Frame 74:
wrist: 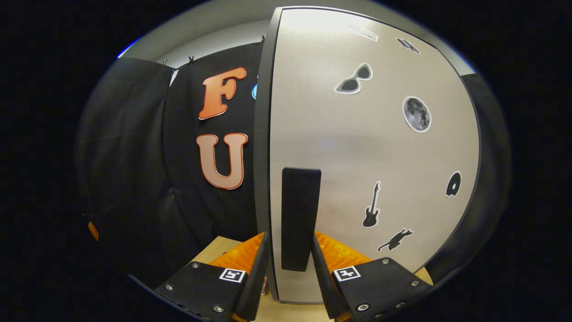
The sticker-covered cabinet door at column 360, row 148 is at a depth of 15.5 cm.
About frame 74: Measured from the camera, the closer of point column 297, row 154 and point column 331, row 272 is point column 331, row 272.
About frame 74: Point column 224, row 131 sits 44.6 cm from the camera.
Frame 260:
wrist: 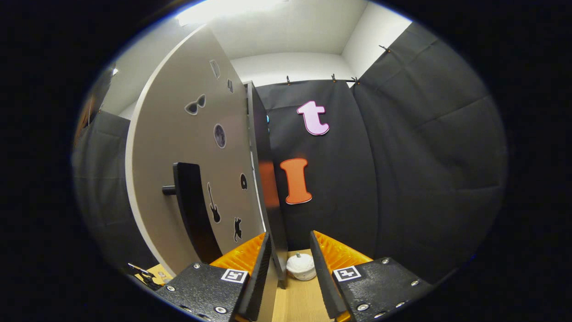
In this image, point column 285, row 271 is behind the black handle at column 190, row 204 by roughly 37.1 cm.
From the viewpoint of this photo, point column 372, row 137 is 105.1 cm away.
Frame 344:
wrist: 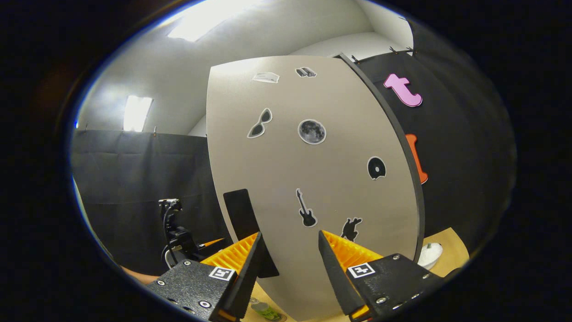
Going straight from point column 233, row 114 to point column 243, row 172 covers 9.3 cm.
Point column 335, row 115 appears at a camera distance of 19.5 cm.
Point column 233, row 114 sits 18.3 cm from the camera.
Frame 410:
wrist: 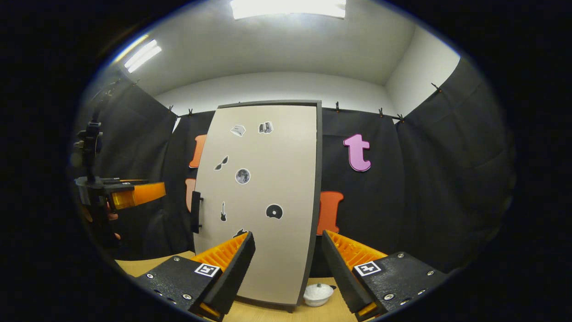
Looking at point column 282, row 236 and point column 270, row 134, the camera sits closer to point column 282, row 236.
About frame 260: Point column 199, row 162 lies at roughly 17.6 cm from the camera.
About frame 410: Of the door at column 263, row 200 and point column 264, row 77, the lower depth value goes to the door at column 263, row 200.
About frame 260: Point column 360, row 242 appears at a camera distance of 88.7 cm.
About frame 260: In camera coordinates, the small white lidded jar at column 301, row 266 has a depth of 46.6 cm.
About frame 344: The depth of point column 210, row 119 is 17.7 cm.
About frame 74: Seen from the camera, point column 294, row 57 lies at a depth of 14.3 cm.
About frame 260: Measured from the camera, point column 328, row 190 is 97.8 cm away.
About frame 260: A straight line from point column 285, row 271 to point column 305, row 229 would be 48.0 cm long.
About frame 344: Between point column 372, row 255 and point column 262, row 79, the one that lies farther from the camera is point column 262, row 79.
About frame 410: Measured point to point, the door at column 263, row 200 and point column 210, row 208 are 18.3 cm apart.
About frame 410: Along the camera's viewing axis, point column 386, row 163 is 93.8 cm out.
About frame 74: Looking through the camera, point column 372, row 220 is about 15.7 cm away.
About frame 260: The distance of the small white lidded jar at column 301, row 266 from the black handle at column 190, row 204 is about 60.9 cm.
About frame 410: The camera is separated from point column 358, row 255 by 8.2 cm.
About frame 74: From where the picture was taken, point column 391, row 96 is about 13.1 cm away.
